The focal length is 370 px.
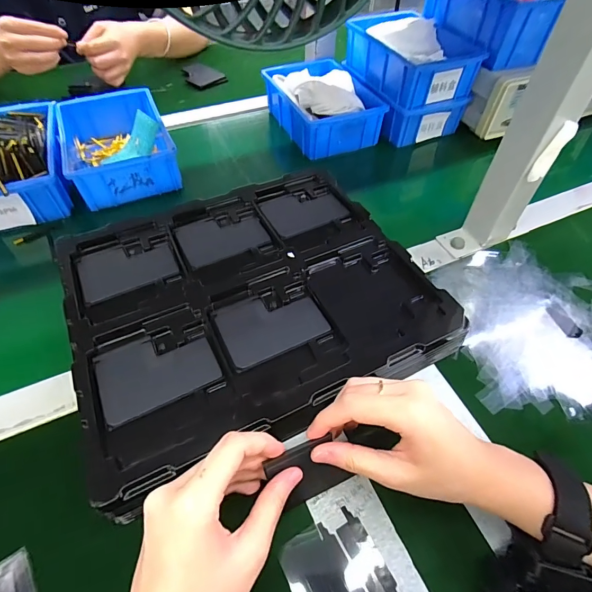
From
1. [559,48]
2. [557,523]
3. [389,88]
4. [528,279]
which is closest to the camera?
[557,523]

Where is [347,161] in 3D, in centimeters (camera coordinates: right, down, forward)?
(8.7, -22.6, 62.0)

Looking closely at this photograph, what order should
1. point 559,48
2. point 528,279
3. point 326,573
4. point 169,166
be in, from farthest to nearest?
point 169,166
point 528,279
point 559,48
point 326,573

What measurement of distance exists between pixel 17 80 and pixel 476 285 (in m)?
0.888

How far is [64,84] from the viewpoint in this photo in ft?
2.347

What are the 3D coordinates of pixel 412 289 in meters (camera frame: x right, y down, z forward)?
(0.114, -0.007, 0.358)

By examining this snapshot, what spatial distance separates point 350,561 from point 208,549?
0.121 meters

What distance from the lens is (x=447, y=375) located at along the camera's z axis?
34.8 centimetres

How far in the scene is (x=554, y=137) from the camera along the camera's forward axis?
0.340 metres

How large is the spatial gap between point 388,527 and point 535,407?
173 mm

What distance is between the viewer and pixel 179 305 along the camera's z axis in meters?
0.347

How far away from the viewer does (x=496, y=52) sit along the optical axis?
1.745 feet

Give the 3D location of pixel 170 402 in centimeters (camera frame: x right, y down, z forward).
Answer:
(-9.8, 8.3, 29.3)

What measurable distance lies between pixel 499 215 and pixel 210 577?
1.395 feet

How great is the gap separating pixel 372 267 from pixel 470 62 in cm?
39.6

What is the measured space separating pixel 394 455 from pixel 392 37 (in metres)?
0.627

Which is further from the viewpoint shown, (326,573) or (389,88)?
(389,88)

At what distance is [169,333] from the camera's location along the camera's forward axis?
33.1 cm

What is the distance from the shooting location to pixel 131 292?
1.195 ft

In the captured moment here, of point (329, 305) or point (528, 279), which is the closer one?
point (329, 305)

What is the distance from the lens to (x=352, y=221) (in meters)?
0.423

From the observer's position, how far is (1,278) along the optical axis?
1.620 feet
